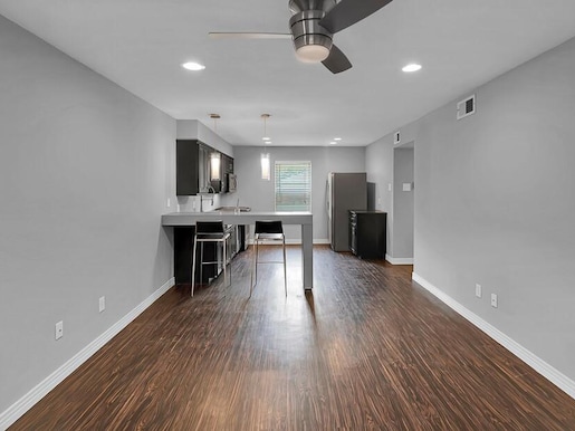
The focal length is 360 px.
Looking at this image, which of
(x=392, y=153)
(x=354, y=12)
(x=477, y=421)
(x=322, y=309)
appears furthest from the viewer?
(x=392, y=153)

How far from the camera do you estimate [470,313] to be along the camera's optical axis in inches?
146

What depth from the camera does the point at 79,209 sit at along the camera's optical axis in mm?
2874

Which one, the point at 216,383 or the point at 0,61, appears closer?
the point at 0,61

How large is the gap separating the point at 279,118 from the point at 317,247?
12.9 ft

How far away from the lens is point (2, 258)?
212 cm

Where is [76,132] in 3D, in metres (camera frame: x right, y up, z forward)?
(-1.62, 0.64, 2.83)

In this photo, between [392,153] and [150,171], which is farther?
[392,153]

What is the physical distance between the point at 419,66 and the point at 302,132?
143 inches

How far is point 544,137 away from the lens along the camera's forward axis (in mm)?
2643

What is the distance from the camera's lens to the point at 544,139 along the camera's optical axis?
264cm

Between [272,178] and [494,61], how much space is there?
20.9ft

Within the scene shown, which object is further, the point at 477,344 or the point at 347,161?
the point at 347,161

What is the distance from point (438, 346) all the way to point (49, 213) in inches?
126

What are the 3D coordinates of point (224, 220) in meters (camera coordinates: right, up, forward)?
(-0.82, -0.07, 4.81)

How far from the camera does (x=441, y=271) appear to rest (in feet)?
14.6

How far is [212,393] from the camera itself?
242cm

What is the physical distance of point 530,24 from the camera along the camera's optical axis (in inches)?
85.8

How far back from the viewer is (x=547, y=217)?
2609 mm

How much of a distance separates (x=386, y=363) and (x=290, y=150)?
6697 millimetres

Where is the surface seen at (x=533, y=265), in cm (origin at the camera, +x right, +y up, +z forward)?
(191, -39, 277)

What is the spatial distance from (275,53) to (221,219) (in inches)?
98.8

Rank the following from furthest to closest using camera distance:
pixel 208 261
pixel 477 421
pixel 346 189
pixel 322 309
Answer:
pixel 346 189 → pixel 208 261 → pixel 322 309 → pixel 477 421
